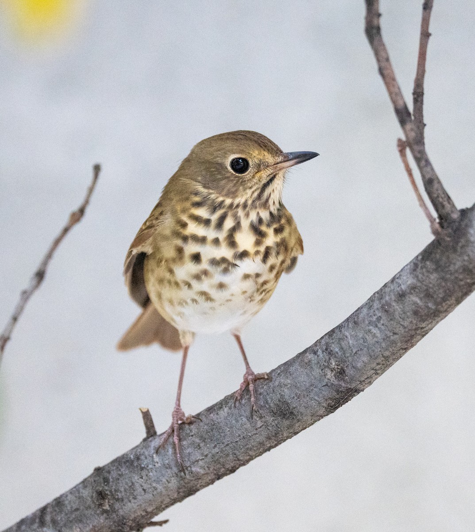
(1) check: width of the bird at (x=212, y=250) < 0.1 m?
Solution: Yep
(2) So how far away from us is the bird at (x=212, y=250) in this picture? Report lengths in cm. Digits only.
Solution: 33.9
